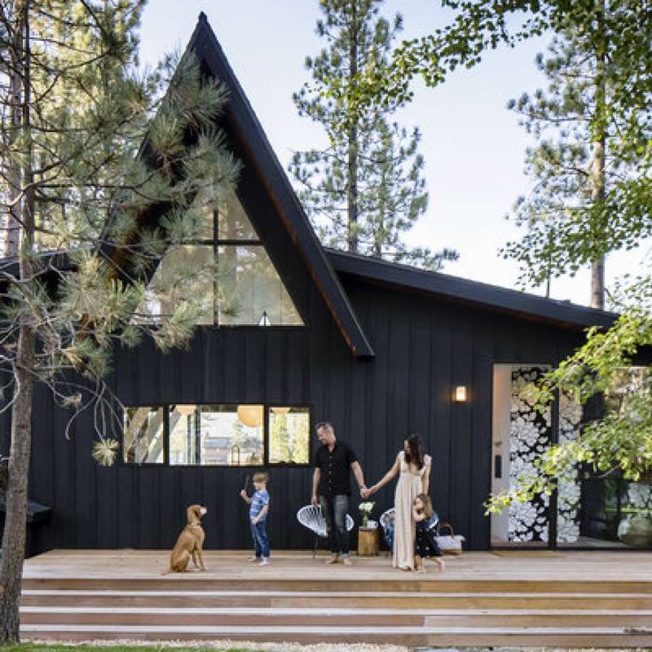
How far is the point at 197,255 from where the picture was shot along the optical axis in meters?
7.28

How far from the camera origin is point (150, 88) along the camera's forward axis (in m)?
4.42

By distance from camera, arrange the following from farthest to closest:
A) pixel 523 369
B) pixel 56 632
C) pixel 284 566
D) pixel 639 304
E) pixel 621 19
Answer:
pixel 523 369, pixel 284 566, pixel 56 632, pixel 639 304, pixel 621 19

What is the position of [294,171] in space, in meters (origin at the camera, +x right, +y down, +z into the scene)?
(-0.74, -3.66, 15.32)

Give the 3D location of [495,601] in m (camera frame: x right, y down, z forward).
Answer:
(1.48, 2.39, 5.63)

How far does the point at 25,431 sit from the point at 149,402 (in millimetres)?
2848

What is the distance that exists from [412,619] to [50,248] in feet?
13.3

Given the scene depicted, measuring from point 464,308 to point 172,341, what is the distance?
12.6ft

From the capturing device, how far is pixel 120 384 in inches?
289

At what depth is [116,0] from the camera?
466cm

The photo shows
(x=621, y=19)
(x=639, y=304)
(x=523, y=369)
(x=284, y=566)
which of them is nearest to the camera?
(x=621, y=19)

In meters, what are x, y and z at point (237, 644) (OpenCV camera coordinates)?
(-0.69, 2.48, 5.04)

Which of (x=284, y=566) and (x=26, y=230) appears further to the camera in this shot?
(x=284, y=566)

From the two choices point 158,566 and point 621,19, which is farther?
point 158,566

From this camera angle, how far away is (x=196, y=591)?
575 cm

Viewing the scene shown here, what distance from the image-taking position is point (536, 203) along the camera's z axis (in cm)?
1288

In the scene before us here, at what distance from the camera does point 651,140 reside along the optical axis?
3.37 metres

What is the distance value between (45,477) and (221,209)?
3.63 meters

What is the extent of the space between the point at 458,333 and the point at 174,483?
11.9 ft

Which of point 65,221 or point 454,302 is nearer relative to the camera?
point 65,221

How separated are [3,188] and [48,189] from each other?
0.31 metres

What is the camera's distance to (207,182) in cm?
477

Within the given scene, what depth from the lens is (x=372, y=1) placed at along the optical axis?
13.9 metres
